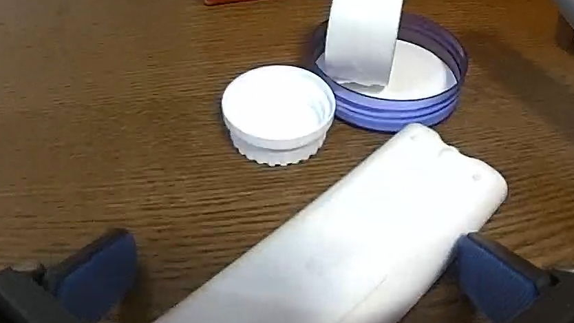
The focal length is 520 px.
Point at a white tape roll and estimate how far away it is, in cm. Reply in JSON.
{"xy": [364, 17], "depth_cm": 19.3}
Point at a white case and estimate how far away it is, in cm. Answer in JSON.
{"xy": [299, 309], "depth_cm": 12.3}
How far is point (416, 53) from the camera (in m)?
0.221
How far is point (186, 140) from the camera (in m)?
0.197
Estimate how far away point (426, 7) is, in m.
0.273
